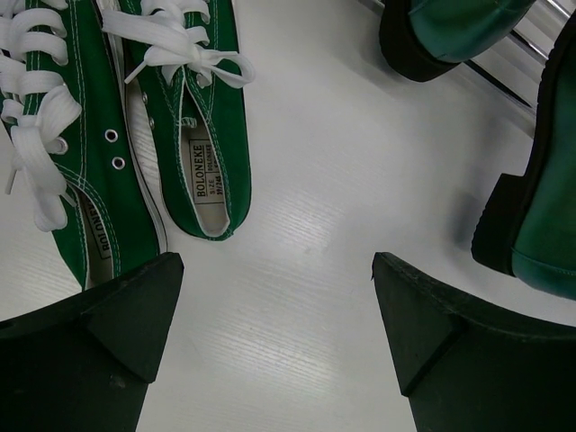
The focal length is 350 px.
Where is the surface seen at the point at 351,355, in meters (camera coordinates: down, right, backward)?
(0.131, 0.059, -0.342)

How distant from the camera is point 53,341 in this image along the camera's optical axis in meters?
0.071

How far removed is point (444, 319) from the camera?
0.084 m

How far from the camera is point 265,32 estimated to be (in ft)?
0.987

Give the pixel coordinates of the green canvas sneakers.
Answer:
[209, 135]

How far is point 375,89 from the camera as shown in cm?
33.8

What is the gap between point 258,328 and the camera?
0.311 metres

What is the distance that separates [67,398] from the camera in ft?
0.248

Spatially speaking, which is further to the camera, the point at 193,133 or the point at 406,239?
the point at 406,239

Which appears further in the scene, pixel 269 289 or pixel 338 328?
pixel 338 328

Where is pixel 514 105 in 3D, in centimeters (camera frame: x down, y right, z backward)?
(-13.1, 25.4, -39.6)

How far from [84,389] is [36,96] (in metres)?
0.165

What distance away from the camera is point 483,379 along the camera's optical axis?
0.222 feet

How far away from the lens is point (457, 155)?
373 millimetres

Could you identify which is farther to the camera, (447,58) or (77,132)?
(447,58)

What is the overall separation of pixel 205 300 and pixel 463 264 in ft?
0.902

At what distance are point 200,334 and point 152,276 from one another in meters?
0.192

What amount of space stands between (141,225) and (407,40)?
0.799 feet
